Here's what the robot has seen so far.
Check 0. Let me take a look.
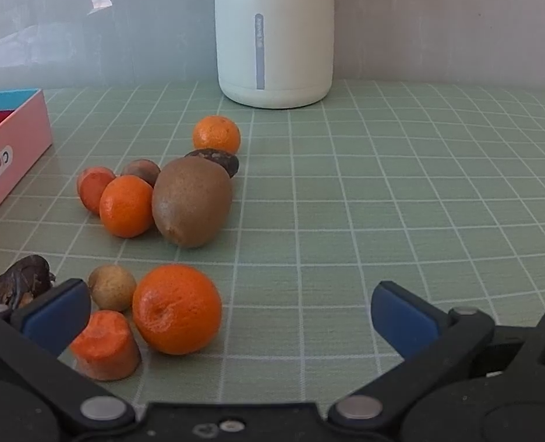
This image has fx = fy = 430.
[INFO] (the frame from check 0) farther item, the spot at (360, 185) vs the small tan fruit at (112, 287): The spot at (360, 185).
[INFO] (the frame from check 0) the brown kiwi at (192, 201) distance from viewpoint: 237 mm.
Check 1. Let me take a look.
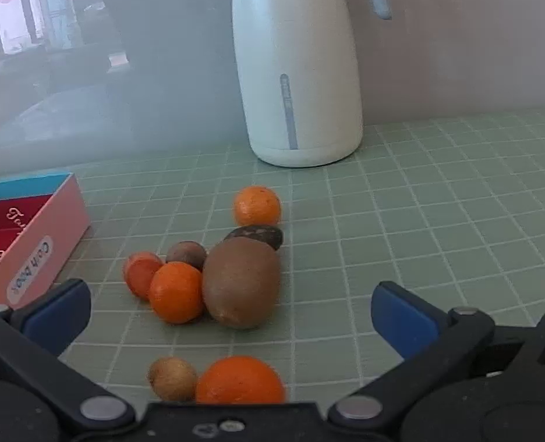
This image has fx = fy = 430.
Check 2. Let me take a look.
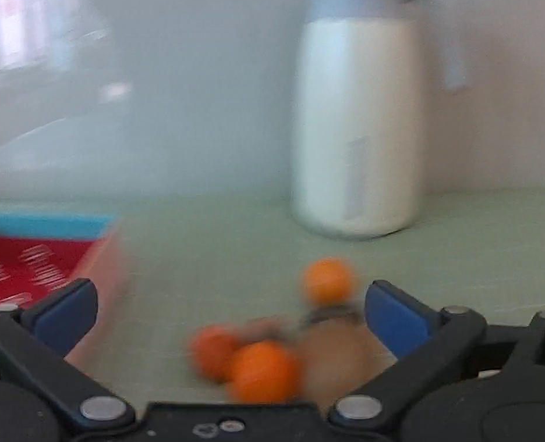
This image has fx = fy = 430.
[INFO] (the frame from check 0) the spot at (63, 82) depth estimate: 537 mm.
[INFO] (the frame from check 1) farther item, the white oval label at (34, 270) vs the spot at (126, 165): The spot at (126, 165).
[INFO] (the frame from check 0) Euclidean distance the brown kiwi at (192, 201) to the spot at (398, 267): 125 mm.
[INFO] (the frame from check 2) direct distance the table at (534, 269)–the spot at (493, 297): 70 mm.
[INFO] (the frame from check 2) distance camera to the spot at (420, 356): 74 mm.
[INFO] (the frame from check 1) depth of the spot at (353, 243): 319 mm.
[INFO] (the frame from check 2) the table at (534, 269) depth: 345 mm.
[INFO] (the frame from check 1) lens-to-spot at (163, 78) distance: 517 mm.
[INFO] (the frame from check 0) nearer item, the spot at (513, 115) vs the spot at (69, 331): The spot at (69, 331).
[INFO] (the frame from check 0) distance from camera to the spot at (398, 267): 247 mm.
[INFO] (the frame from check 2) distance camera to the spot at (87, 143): 515 mm.
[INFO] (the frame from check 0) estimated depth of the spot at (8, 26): 486 mm.
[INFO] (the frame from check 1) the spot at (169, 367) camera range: 208 mm.
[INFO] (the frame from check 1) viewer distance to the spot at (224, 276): 242 mm.
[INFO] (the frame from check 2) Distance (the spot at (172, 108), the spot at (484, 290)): 392 mm.
